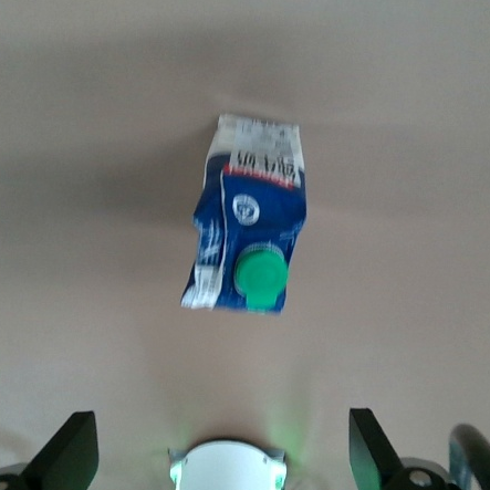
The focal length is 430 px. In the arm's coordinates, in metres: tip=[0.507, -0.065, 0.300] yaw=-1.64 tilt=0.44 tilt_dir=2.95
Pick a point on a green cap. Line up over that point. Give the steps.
Green cap: at (262, 269)
Spot straight below the gripper: (240, 270)
Gap right in the image ≈ 0.013 m
Gap up in the image ≈ 0.000 m
Image right, in the arm's axes = (cos(yaw), sin(yaw)) = (cos(-1.64), sin(-1.64)) = (-0.069, -0.998)
Image up, in the arm's axes = (-sin(yaw), cos(yaw)) = (0.998, -0.069)
Move = gap right × image right + gap up × image up = 0.013 × (-0.069, -0.998) + 0.000 × (0.998, -0.069) = (-0.001, -0.013) m
Goal = tip + move = (0.507, -0.065) + (-0.001, -0.013) = (0.506, -0.078) m
Distance to move = √((-0.001)² + (-0.013)²) = 0.013 m
Lined up to begin with (within 0.02 m)? 0.013 < 0.02, so yes
